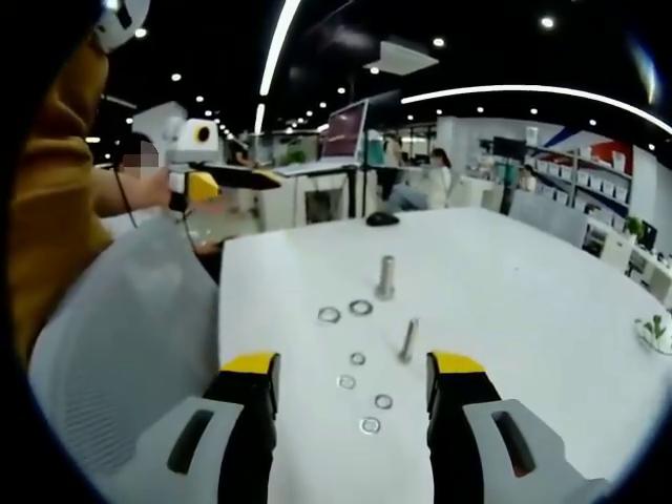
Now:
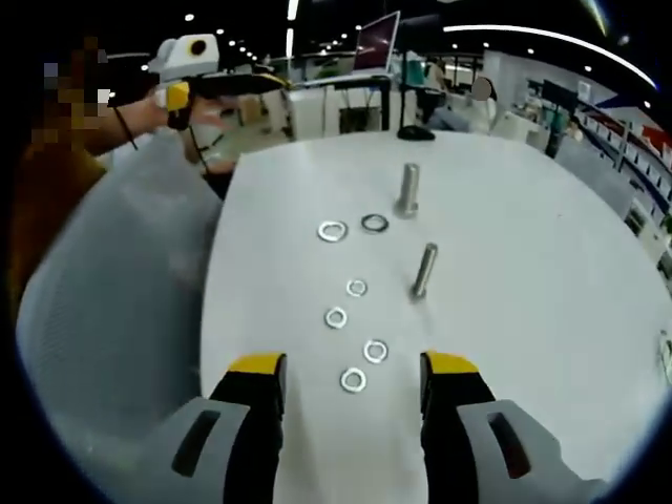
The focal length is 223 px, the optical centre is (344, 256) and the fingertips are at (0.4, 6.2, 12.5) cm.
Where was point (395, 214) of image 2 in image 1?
[377, 298]
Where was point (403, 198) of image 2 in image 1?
[382, 284]
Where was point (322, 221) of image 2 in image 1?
[318, 307]
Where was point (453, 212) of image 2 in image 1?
[424, 289]
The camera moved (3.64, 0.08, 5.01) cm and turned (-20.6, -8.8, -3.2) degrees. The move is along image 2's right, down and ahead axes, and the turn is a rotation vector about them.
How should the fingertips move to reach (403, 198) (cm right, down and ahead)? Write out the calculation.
Same point in image 1: (382, 284)
Lens distortion: too large to triangulate
Estimated depth ≈ 26.1 cm
Right of the camera ≈ 7.3 cm
Down from the camera ≈ -7.1 cm
From the fingertips = (right, down, depth) − fingertips = (7.3, -7.1, 26.1) − (0.4, 6.2, 12.5) = (6.9, -13.3, 13.6) cm
Is that point where the fingertips would close? no
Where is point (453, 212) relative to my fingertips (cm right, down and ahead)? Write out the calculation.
Same point in image 1: (424, 289)
Lens distortion: too large to triangulate
Estimated depth ≈ 27.7 cm
Right of the camera ≈ 15.0 cm
Down from the camera ≈ -6.1 cm
From the fingertips = (right, down, depth) − fingertips = (15.0, -6.1, 27.7) − (0.4, 6.2, 12.5) = (14.6, -12.3, 15.2) cm
Is that point where the fingertips would close? no
